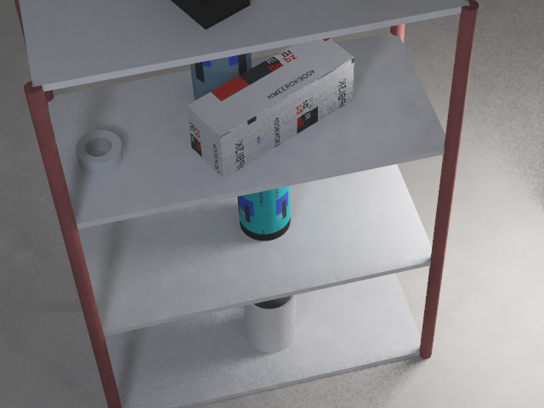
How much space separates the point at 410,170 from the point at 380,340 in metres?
0.350

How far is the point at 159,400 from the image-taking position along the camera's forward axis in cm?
170.1

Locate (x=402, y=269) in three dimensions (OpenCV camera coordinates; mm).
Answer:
(173, 87, 1571)

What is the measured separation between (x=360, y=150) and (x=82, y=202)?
13.09 inches

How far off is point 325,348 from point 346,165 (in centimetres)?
44.2

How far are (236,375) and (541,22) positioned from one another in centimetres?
93.9

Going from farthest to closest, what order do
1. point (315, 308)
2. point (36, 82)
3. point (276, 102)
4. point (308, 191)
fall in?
1. point (315, 308)
2. point (308, 191)
3. point (276, 102)
4. point (36, 82)

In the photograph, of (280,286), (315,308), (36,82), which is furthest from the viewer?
(315,308)

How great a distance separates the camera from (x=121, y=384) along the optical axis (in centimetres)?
172.0

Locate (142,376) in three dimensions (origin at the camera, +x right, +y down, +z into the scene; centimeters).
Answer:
(-18.9, 25.1, 172.9)

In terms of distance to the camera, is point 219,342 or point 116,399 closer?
point 116,399

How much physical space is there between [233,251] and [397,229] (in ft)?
0.737

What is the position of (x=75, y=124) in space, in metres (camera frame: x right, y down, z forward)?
(-0.240, -0.097, 1.448)

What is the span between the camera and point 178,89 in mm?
1481

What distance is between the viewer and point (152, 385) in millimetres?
1718

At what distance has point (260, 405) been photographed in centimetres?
170.1

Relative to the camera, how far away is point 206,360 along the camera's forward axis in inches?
68.59

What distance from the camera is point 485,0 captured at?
2251 millimetres

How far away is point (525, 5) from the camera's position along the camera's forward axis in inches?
88.11

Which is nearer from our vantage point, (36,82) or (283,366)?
(36,82)

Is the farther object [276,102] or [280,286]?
[280,286]

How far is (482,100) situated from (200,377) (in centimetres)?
73.5

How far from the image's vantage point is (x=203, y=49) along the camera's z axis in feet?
3.952
